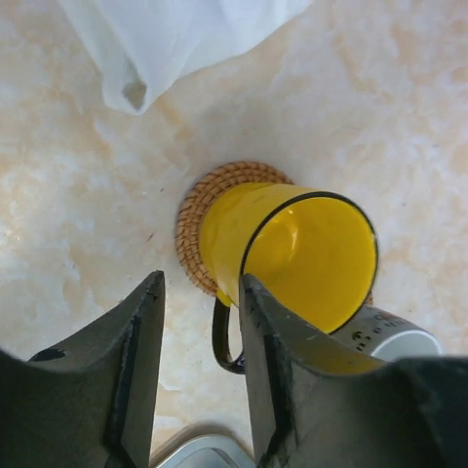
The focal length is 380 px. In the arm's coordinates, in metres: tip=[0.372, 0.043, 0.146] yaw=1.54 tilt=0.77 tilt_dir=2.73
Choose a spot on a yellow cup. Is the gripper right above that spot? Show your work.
Yellow cup: pixel (306, 241)
Where the gripper would land: (143, 233)
Offset right in the image ~ 0.109 m
Offset up in the image ~ -0.007 m
Image right, in the arm's axes = (cos(yaw), sin(yaw)) = (cos(1.54), sin(1.54)) = (0.031, 1.000)
Image up, in the arm's axes = (-sin(yaw), cos(yaw)) = (-1.000, 0.031)
Move = offset right * image right + offset up * image up = 0.109 * (0.031, 1.000) + (-0.007) * (-1.000, 0.031) = (0.010, 0.109) m
Goal = tip + move = (0.372, 0.043) + (0.010, 0.109) = (0.382, 0.152) m
Distance to move = sqrt(0.010**2 + 0.109**2) = 0.109 m
Lined up (within 0.02 m)? 0.109 >= 0.02, so no
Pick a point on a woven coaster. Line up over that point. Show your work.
Woven coaster: pixel (232, 175)
Where the gripper would land: (143, 233)
Offset right in the image ~ 0.066 m
Offset up in the image ~ 0.040 m
Image right, in the arm's axes = (cos(yaw), sin(yaw)) = (cos(1.54), sin(1.54)) = (0.031, 1.000)
Image up, in the arm's axes = (-sin(yaw), cos(yaw)) = (-1.000, 0.031)
Move = offset right * image right + offset up * image up = 0.066 * (0.031, 1.000) + 0.040 * (-1.000, 0.031) = (-0.038, 0.067) m
Goal = tip + move = (0.372, 0.043) + (-0.038, 0.067) = (0.334, 0.110) m
Distance to move = sqrt((-0.038)**2 + 0.067**2) = 0.077 m
Lined up before moving (within 0.02 m)? 0.077 >= 0.02, so no
